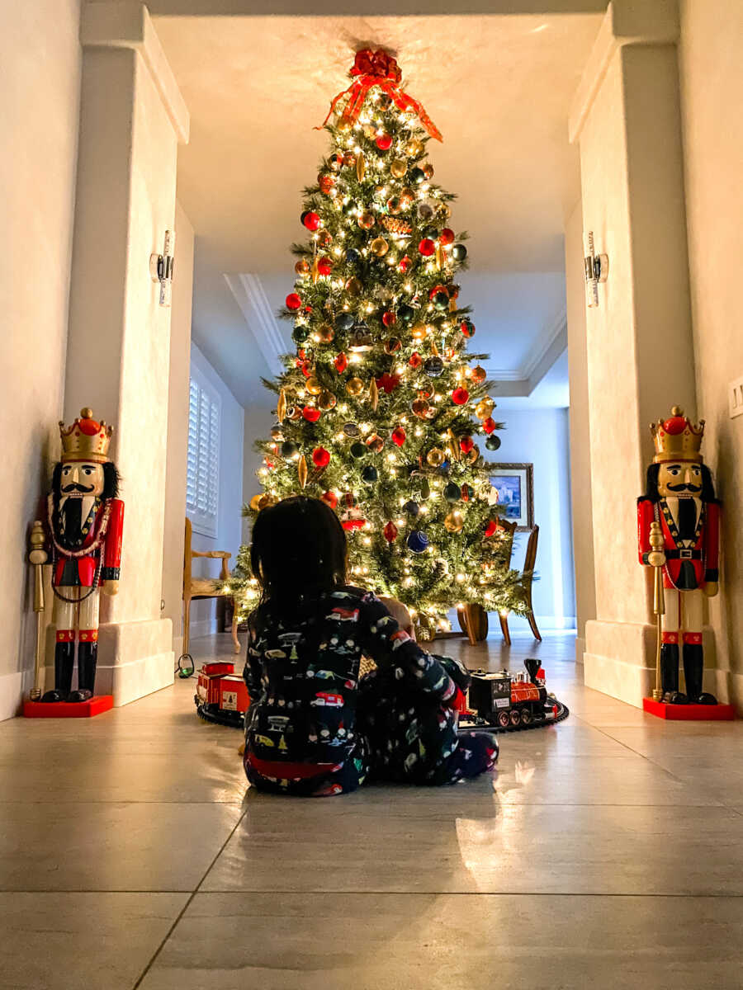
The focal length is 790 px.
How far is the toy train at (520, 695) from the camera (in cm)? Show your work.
Edges: (459, 723), (561, 702)
Physical size ≈ 33.4 cm
Apparent size = √((561 - 459)² + (723 - 702)²) = 104 px
Depth = focal length × physical size / apparent size = 790 × 33.4 / 104 = 253.7 cm
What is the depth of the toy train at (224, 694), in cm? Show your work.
Edges: (222, 661), (222, 725)
Physical size ≈ 21.7 cm
Apparent size = 725 - 661 = 64 px
Depth = focal length × physical size / apparent size = 790 × 21.7 / 64 = 267.9 cm
